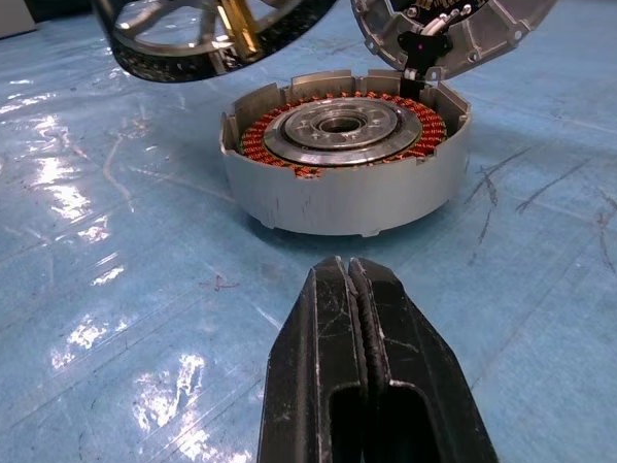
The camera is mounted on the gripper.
The z-distance from the camera to the point at (x=300, y=106) is 17.5 centimeters.
Of the point at (x=131, y=440) and the point at (x=116, y=234), the one in front from the camera's view is the point at (x=131, y=440).
The point at (x=593, y=242) appears at a camera distance of 13.4 centimeters.
The point at (x=461, y=349) appears at a camera distance of 10.9 centimeters.
